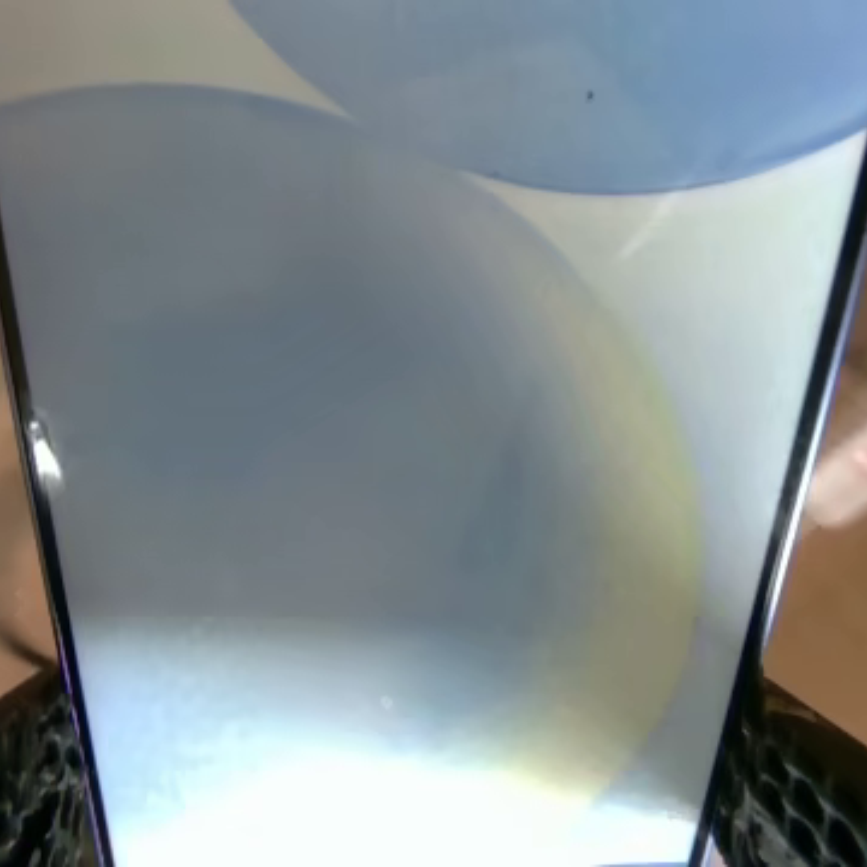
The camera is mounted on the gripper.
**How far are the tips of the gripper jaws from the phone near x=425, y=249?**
57 millimetres

